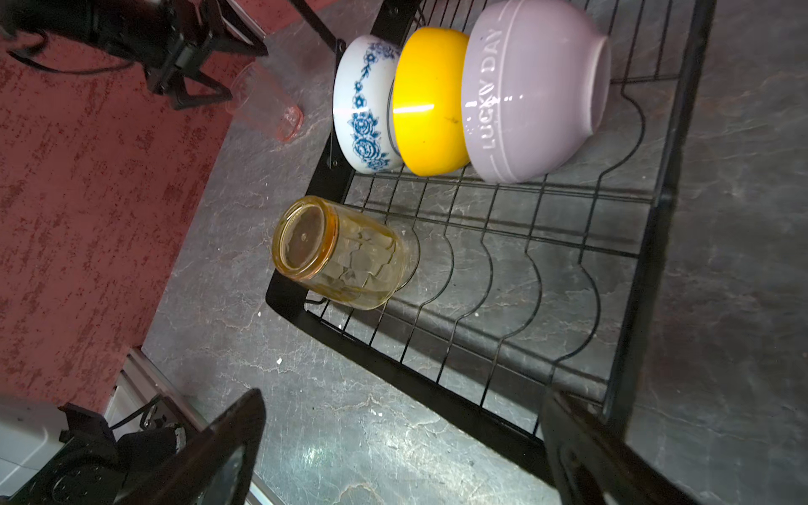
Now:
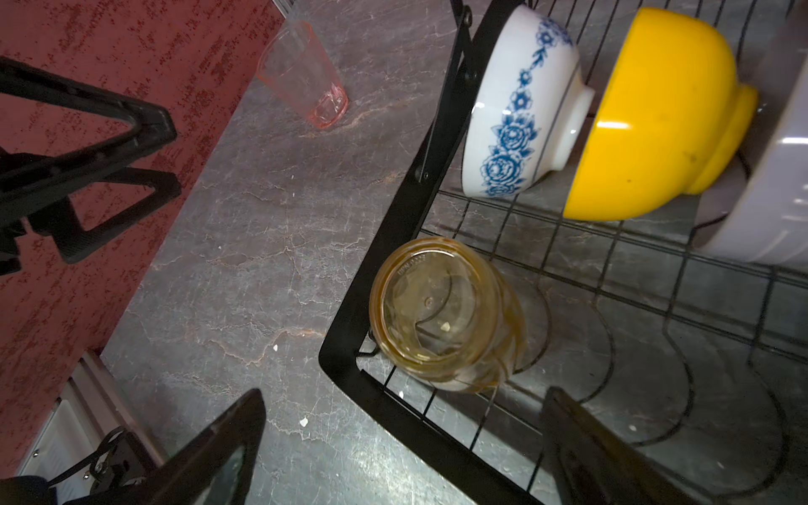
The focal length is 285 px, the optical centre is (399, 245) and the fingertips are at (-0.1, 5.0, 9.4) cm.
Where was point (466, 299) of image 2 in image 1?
[322, 227]
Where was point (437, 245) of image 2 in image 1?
[308, 202]
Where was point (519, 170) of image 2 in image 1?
[377, 147]
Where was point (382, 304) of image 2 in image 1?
[281, 245]
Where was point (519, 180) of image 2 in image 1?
[383, 154]
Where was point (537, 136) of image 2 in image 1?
[378, 122]
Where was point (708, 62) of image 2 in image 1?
[446, 60]
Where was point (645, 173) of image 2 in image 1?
[433, 135]
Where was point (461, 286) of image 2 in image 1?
[320, 221]
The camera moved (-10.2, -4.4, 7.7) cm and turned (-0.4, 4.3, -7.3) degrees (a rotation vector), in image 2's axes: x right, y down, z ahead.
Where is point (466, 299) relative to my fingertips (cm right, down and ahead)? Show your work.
In image 1: (322, 227)
Lens distortion: small
Without the rotation = (322, 227) rotated by (0.4, -4.3, 7.3) degrees = (302, 213)
Shift in x = 302 − 466 = -164 px
Pixels from centre = 302 − 399 = -97 px
Depth = (focal length × move right − pixels from centre × move ahead) ÷ shift = (285 × (-10.2) − (-97) × 7.7) ÷ (-164) = (-2907 − (-746.9)) ÷ (-164) = -2160.1 ÷ (-164) = 13.2 cm
Right of the camera ≈ 3.1 cm
Down from the camera ≈ 2.3 cm
From the fingertips = (right, down, depth) − fingertips = (3.1, 2.3, 13.2) − (-0.1, 5.0, 9.4) = (3.2, -2.7, 3.8) cm
Between the fingers? no
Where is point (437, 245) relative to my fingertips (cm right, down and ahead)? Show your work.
In image 1: (308, 202)
Lens distortion: small
Without the rotation = (308, 202) rotated by (0.4, -4.3, 7.3) degrees = (290, 186)
Shift in x = 290 − 437 = -147 px
Pixels from centre = 290 − 399 = -109 px
Depth = (focal length × move right − pixels from centre × move ahead) ÷ shift = (285 × (-10.2) − (-109) × 7.7) ÷ (-147) = (-2907 − (-839.3)) ÷ (-147) = -2067.7 ÷ (-147) = 14.1 cm
Right of the camera = (x − centre x) × depth ÷ focal length = (437 − 399) × 14.1 ÷ 285 = 1.9 cm
Down from the camera = (y − centre y) × depth ÷ focal length = (245 − 245) × 14.1 ÷ 285 = 0.0 cm
From the fingertips = (right, down, depth) − fingertips = (1.9, 0.0, 14.1) − (-0.1, 5.0, 9.4) = (2.0, -5.0, 4.7) cm
Between the fingers? no
